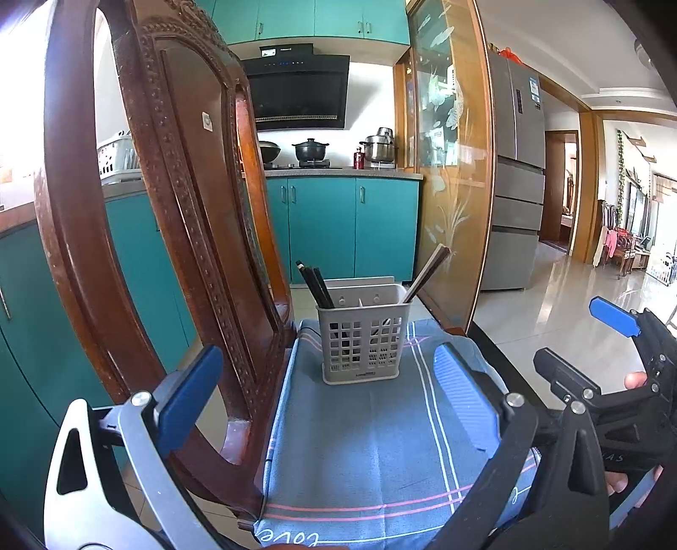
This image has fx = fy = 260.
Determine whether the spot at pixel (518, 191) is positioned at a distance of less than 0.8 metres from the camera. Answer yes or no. no
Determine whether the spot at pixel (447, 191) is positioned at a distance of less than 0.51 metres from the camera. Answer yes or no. no
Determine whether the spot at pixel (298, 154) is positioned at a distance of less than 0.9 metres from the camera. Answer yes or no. no
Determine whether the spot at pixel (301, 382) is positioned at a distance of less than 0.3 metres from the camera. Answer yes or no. no
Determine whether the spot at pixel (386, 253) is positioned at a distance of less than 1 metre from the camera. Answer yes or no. no
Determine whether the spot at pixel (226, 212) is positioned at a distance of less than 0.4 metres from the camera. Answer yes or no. yes
